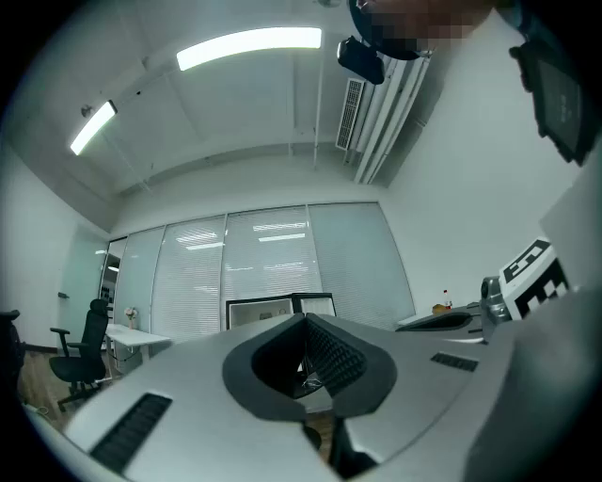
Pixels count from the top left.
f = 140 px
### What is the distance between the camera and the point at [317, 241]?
It's roughly 5.5 feet from the lens.

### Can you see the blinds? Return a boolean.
true

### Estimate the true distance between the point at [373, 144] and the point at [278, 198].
My estimate is 4.8 feet.

